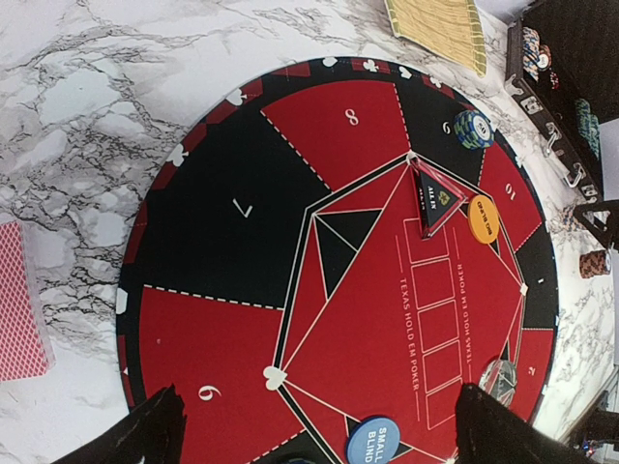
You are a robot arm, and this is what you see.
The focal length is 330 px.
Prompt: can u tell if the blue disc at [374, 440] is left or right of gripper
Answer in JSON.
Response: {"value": "right"}

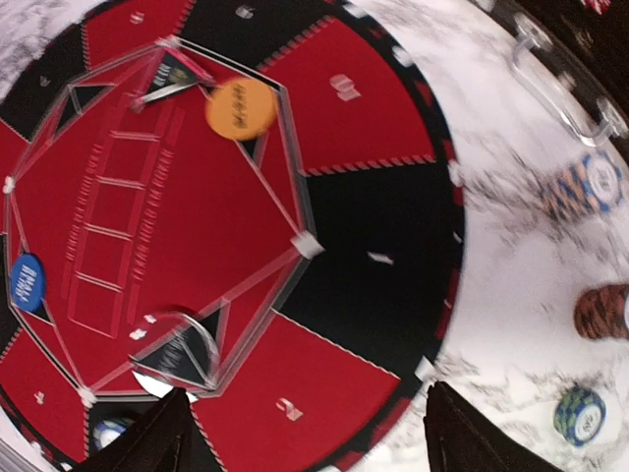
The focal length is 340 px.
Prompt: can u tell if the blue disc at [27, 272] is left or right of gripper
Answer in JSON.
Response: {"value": "left"}

